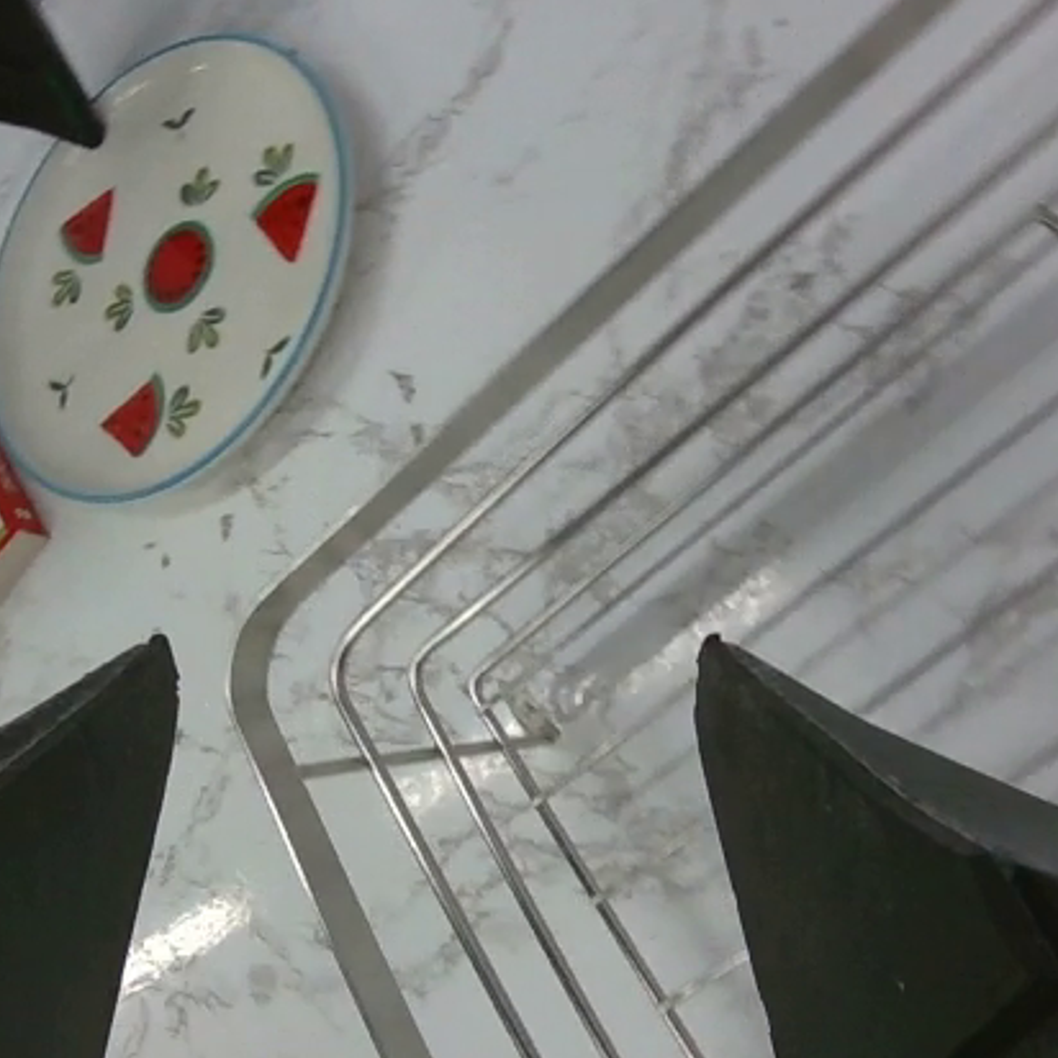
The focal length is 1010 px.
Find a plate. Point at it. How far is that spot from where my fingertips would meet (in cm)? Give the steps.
Where the fingertips would meet: pixel (434, 671), depth ≈ 14.9 cm
Plate: pixel (170, 265), depth ≈ 42.9 cm
Ahead = object depth - fingertip depth = 42.9 - 14.9 = 28.0 cm
Right of the fingertips ≈ -11.6 cm
Down from the fingertips ≈ -13.4 cm
Distance = √(ahead² + right² + down²) = √(28.0² + (-11.6)² + (-13.4)²) = 33.1 cm
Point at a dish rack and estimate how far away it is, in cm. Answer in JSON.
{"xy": [889, 427], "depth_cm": 27.5}
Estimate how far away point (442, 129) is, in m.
0.378
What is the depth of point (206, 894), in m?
0.361
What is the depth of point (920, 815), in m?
0.084
